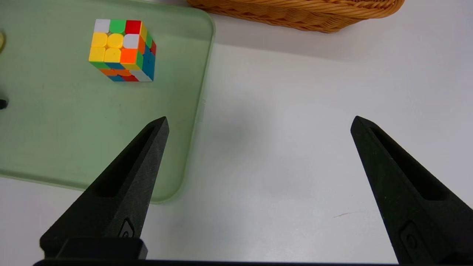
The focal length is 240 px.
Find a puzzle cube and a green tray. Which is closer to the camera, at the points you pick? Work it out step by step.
Puzzle cube: pixel (122, 55), depth ≈ 27.2 cm
Green tray: pixel (76, 115), depth ≈ 31.7 cm
Comparison: 27.2 < 31.7
Closer to the camera: puzzle cube
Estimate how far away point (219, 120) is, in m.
0.318
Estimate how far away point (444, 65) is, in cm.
33.5
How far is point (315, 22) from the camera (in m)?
0.312
